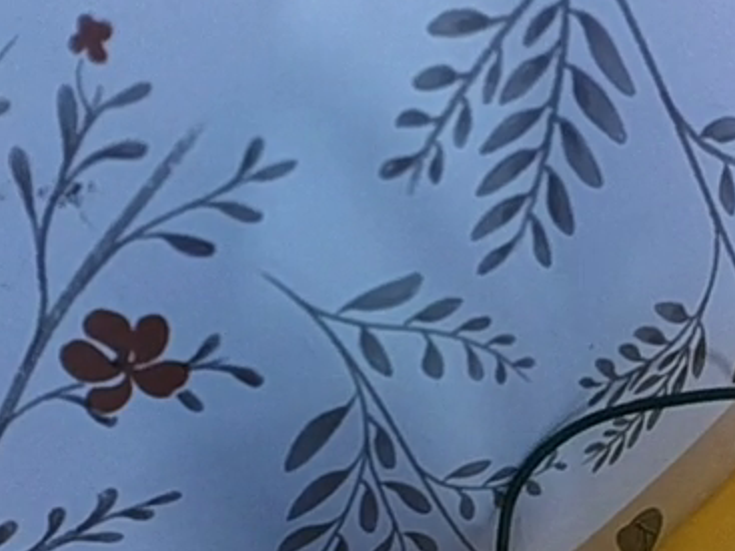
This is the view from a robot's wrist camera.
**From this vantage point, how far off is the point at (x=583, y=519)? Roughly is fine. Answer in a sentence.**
As far as I can tell, the point at (x=583, y=519) is 11 cm from the camera.

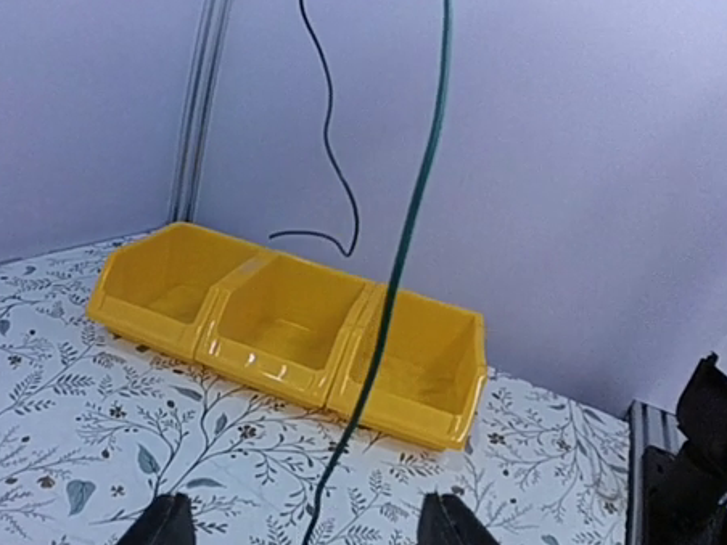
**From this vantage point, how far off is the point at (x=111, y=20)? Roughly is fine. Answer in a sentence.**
As far as I can tell, the point at (x=111, y=20) is 60 cm from the camera.

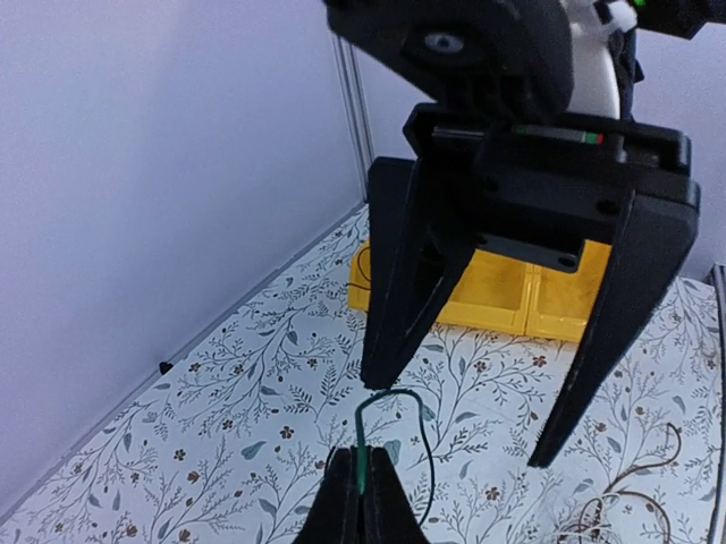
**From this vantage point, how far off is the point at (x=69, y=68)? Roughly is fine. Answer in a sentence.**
As far as I can tell, the point at (x=69, y=68) is 34 cm from the camera.

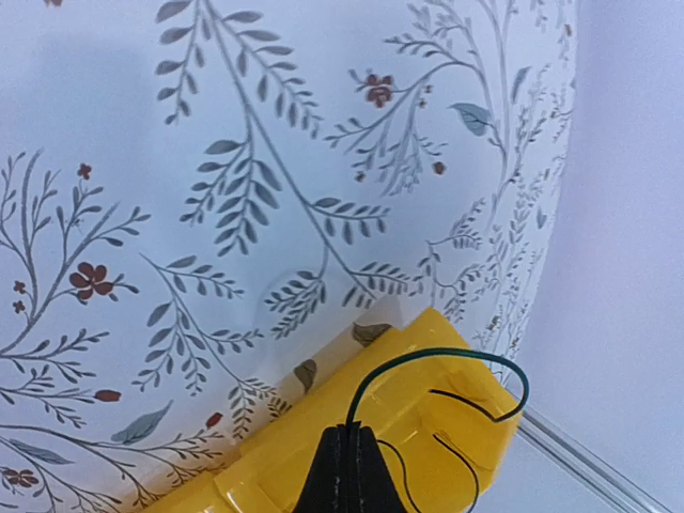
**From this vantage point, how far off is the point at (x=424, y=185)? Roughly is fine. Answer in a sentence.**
As far as I can tell, the point at (x=424, y=185) is 15 cm from the camera.

